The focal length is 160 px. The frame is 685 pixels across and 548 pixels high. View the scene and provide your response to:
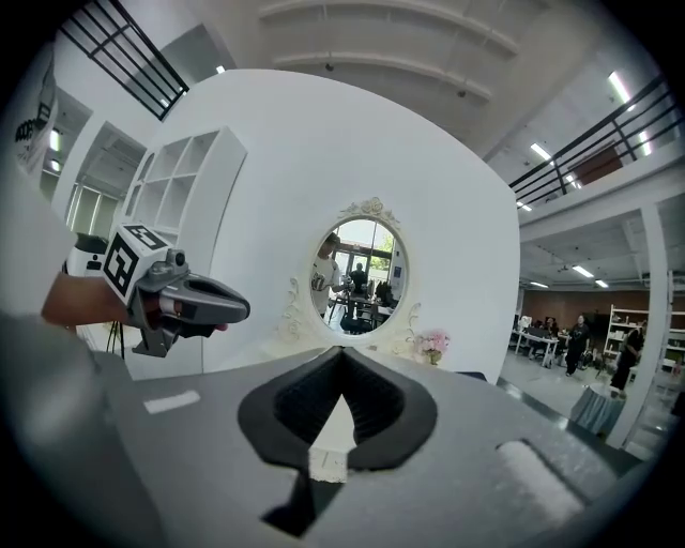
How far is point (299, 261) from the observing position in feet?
2.420

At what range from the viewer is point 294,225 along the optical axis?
750 mm

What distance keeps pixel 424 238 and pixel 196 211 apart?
113.2 centimetres

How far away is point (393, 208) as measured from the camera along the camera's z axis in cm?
72.8

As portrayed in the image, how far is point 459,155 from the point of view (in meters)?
0.774

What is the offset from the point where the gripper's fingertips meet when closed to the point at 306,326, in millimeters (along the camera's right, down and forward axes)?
(-159, 199, 599)

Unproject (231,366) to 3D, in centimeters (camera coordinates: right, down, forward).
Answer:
(-62.0, 53.0, 72.0)

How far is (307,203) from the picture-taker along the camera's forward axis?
75.3cm

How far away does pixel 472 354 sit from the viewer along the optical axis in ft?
2.251

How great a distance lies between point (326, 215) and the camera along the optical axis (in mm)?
742

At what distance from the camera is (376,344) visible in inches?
27.84

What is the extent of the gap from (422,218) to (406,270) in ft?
0.873

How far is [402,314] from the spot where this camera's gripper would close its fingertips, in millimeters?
669

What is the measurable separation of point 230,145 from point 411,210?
3.517 ft

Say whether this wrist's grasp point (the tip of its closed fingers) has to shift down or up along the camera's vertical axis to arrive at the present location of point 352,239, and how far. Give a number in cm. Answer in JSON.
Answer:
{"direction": "up", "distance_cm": 21.0}

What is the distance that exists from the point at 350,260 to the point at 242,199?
2.315ft

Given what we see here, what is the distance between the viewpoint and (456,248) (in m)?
0.719

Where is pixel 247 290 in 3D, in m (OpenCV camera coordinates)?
(-0.481, 0.096, 0.746)

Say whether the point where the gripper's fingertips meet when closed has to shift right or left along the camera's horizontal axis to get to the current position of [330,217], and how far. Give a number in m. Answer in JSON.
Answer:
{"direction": "left", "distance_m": 0.054}

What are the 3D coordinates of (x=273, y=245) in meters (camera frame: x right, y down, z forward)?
(-0.341, -0.128, 0.751)

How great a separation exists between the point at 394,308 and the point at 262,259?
0.686 metres

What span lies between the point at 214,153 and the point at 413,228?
109.6 cm
